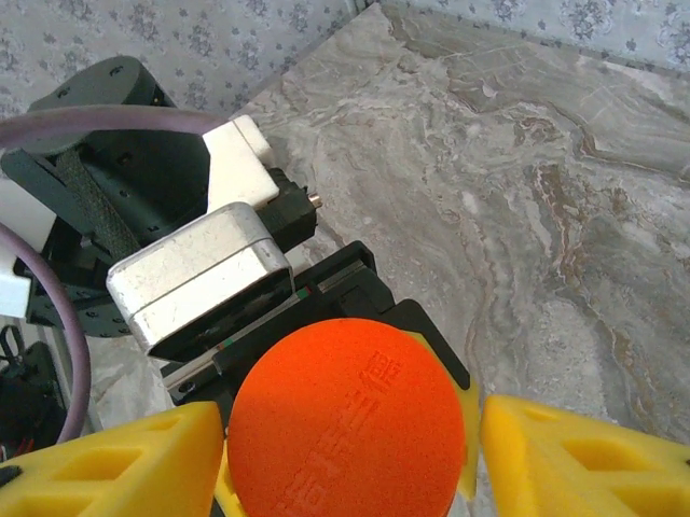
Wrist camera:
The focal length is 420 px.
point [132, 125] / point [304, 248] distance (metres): 0.363
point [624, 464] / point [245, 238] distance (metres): 0.090
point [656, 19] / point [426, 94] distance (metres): 0.255
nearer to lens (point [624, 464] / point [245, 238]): point [624, 464]
